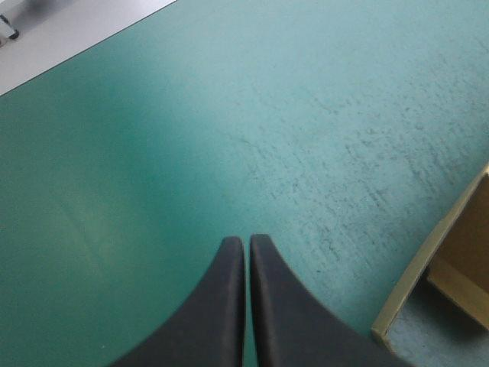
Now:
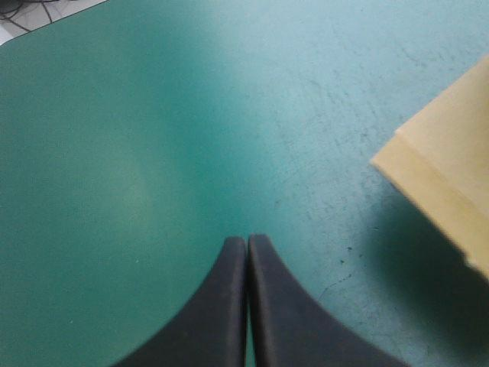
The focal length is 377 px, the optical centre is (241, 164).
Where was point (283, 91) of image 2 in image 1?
[216, 152]
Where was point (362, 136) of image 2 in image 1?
[294, 186]
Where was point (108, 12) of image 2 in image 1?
[32, 93]
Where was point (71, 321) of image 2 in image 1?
out of view
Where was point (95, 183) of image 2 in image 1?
[46, 274]
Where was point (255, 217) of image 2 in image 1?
hidden
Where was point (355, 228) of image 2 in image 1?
[301, 275]
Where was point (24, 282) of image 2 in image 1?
out of view
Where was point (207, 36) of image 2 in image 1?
[136, 106]
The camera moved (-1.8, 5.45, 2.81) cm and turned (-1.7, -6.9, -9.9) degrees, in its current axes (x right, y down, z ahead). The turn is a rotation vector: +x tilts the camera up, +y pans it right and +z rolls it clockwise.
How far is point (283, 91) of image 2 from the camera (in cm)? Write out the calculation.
In image 1: (216, 152)
Lens distortion: small
With the camera's turn undone = (216, 152) rotated by (1.7, 6.9, 9.9) degrees = (265, 141)
Parallax in y = 141 − 91 = 50 px
Pixels from centre = 141 − 164 = -23 px
Depth = (focal length × move down − pixels from centre × move ahead) / parallax = (377 × 5.45 − (-23) × 2.81) / 50 = (2054.65 − (-64.63)) / 50 = 2119.28 / 50 = 42.4 cm
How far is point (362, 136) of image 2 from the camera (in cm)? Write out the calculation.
In image 1: (294, 186)
Lens distortion: small
With the camera's turn undone = (294, 186) rotated by (1.7, 6.9, 9.9) degrees = (337, 188)
Parallax in y = 188 − 136 = 52 px
Pixels from centre = 188 − 164 = 24 px
Depth = (focal length × move down − pixels from centre × move ahead) / parallax = (377 × 5.45 − 24 × 2.81) / 52 = (2054.65 − 67.44) / 52 = 1987.21 / 52 = 38.2 cm
